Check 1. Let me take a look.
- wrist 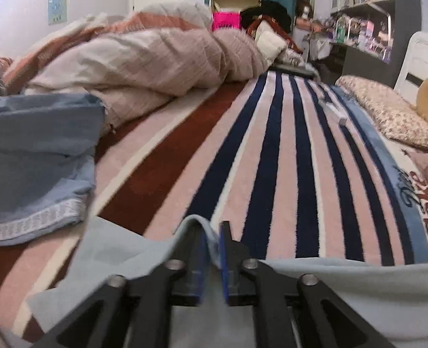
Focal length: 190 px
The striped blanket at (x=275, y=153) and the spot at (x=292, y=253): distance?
19.1 cm
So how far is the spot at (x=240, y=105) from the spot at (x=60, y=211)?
46.4 cm
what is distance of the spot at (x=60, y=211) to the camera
17.7 cm
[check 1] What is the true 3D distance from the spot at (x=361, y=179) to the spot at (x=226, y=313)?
32.7 cm
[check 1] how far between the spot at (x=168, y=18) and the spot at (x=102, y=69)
26.8 cm
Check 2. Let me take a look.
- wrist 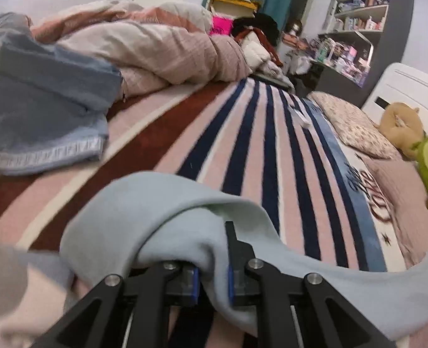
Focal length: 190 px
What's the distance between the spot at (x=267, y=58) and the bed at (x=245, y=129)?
139.3 cm
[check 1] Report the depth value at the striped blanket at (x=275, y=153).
33.1 cm
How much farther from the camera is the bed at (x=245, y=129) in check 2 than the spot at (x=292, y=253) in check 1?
28.4 cm
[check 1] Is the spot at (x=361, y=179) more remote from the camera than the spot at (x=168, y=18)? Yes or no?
no
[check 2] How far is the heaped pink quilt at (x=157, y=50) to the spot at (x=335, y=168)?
57.0 cm
